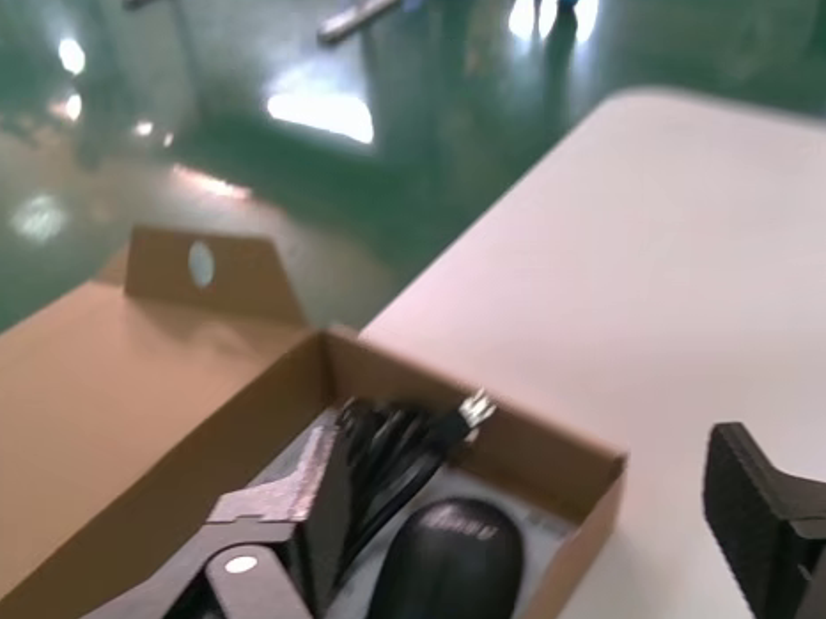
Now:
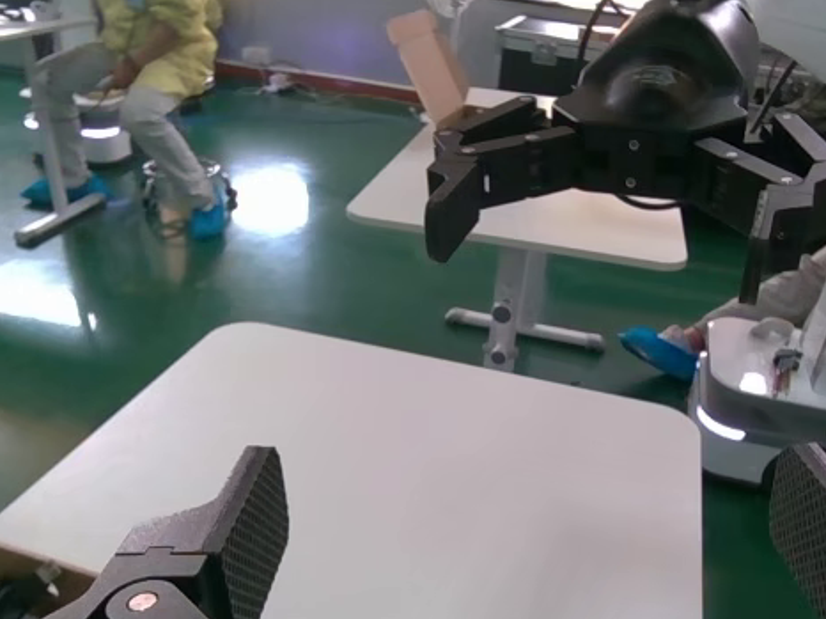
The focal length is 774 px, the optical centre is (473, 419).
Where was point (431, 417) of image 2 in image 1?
out of view
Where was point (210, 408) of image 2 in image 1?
[620, 200]
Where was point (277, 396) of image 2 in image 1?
[708, 189]
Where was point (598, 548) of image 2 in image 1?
out of view
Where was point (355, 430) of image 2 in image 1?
out of view
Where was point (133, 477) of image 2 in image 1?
[535, 284]
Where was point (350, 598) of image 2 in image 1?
out of view
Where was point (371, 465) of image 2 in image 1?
out of view
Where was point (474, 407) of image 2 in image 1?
out of view
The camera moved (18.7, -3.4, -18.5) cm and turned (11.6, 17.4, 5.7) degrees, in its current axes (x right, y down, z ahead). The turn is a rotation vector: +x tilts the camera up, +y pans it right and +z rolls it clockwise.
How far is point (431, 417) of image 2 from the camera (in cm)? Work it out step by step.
In image 1: out of view, so can't triangulate
Depth by eye ≈ 81.4 cm
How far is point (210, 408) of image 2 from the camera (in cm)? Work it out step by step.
In image 1: (620, 200)
Lens distortion: small
With the camera's turn undone = (620, 200) rotated by (-11.6, -17.4, -5.7) degrees = (368, 363)
Parallax in x = 368 - 210 = 158 px
Pixels from centre = 368 - 473 = -105 px
Depth = (focal length · move right - pixels from centre · move ahead) / parallax = (774 · 18.7 - (-105) · (-18.5)) / 158 = (14473.8 - 1942.5) / 158 = 12531.3 / 158 = 79.3 cm
